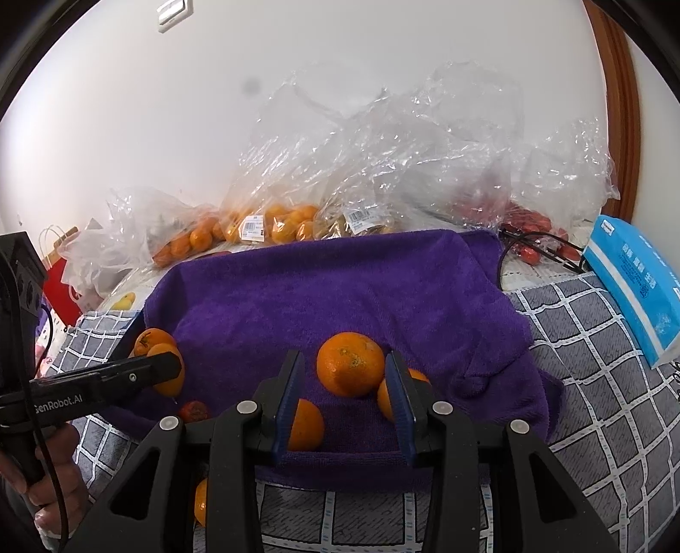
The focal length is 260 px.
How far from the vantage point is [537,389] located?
98 millimetres

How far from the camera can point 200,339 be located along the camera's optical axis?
0.22 m

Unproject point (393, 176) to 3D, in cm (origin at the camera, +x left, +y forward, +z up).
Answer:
(-5.7, 26.8, 10.8)

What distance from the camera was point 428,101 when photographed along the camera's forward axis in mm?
159

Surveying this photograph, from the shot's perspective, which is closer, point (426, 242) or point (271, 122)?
point (426, 242)

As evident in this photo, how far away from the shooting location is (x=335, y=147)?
1.078ft

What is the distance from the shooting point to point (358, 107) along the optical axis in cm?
33.5

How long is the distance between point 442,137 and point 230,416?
26.8 centimetres

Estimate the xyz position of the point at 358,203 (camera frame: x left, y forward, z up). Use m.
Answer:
(-0.021, 0.302, 0.086)

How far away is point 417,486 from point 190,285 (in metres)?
0.30

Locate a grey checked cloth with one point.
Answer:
(597, 405)

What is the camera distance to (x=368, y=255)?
10.24 inches

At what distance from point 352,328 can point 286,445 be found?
0.14 metres

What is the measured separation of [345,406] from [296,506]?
71mm

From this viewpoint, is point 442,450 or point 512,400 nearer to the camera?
point 442,450

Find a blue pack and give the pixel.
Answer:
(630,290)

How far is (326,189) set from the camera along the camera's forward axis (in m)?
0.35

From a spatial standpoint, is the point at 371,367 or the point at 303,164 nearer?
the point at 371,367

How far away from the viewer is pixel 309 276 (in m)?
0.27

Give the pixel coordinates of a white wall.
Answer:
(339, 62)
